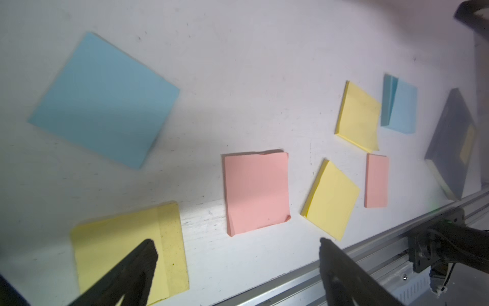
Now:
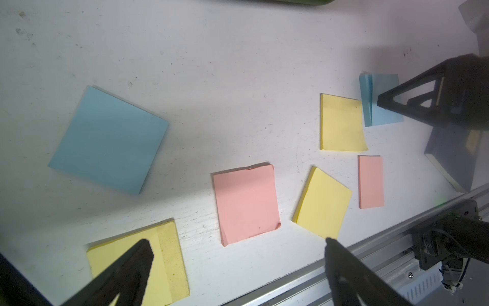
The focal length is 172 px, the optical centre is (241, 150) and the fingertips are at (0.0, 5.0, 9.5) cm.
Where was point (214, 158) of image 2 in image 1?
[226, 138]
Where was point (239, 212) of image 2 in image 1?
[249, 200]
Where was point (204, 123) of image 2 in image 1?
[218, 98]
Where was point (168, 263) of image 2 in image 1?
[167, 251]
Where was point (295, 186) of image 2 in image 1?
[307, 178]
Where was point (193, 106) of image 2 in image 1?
[208, 77]
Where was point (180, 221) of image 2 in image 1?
[184, 205]
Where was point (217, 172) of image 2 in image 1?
[229, 154]
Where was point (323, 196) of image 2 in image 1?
[333, 191]
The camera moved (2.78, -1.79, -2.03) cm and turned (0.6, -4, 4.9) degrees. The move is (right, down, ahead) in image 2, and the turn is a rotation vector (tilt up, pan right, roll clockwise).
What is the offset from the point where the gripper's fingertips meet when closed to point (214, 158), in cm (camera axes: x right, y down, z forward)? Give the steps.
Match in image 1: (226, 138)
Lens distortion: small
With the camera's turn undone = (226, 138) rotated by (-0.6, 4, -4.9) degrees = (237, 141)
Shift in x = 237 − 214 = 23 px
Pixels from centre = 237 − 241 = -4 px
Depth = (focal length × move right − pixels from centre × move ahead) ÷ shift = (172 × 2.78 − (-4) × (-2.03)) ÷ 23 = (478.16 − 8.12) ÷ 23 = 470.04 ÷ 23 = 20.4 cm
Right of the camera = (x − centre x) × depth ÷ focal length = (214 − 241) × 20.4 ÷ 172 = -3.2 cm
Down from the camera = (y − centre y) × depth ÷ focal length = (158 − 150) × 20.4 ÷ 172 = 0.9 cm
From the fingertips = (right, down, depth) − fingertips = (-3.2, 0.9, 20.4) − (0.0, 5.0, 9.5) = (-3.2, -4.1, 10.9) cm
Between the fingers? no
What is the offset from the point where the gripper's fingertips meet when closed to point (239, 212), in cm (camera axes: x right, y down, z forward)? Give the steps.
Match in image 1: (249, 200)
Lens distortion: small
With the camera's turn undone = (249, 200) rotated by (-0.6, 4, -4.9) degrees = (265, 201)
Shift in x = 265 − 239 = 26 px
Pixels from centre = 265 − 241 = 24 px
Depth = (focal length × move right − pixels from centre × move ahead) ÷ shift = (172 × 2.78 − 24 × (-2.03)) ÷ 26 = (478.16 − (-48.72)) ÷ 26 = 526.88 ÷ 26 = 20.3 cm
Right of the camera ≈ -0.3 cm
Down from the camera ≈ 6.8 cm
From the fingertips = (right, down, depth) − fingertips = (-0.3, 6.8, 20.3) − (0.0, 5.0, 9.5) = (-0.3, 1.8, 10.8) cm
Between the fingers? no
